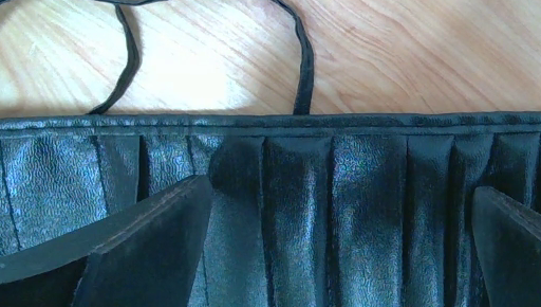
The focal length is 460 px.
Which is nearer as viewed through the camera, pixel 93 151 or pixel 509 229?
pixel 509 229

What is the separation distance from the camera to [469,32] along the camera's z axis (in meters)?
0.131

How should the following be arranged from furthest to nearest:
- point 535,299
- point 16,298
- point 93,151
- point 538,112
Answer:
point 93,151 → point 538,112 → point 535,299 → point 16,298

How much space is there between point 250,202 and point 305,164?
22 mm

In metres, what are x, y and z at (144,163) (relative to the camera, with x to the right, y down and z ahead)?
(-0.040, 0.003, 0.155)

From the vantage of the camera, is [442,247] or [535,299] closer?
[535,299]

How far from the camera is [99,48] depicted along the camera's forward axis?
15.9cm

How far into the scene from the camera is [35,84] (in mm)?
167

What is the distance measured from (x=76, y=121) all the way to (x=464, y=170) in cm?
12.4

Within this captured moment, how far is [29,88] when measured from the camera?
0.168 m

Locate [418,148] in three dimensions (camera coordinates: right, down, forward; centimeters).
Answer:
(4.6, -0.1, 13.6)

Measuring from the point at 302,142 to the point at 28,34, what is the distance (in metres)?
0.099

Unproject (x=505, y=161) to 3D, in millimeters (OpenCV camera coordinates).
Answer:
(72, 3, 130)

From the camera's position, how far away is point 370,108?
0.473 ft

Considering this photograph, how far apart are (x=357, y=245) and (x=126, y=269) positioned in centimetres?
7.3

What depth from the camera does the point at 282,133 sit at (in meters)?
0.146

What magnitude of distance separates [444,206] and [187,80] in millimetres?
92

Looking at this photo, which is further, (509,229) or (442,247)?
(442,247)

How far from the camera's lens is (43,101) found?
0.553 ft

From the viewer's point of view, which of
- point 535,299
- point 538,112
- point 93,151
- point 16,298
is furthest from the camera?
point 93,151

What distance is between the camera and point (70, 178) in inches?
6.24

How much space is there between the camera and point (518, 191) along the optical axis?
0.131 metres

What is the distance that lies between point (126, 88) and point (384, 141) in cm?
8.7
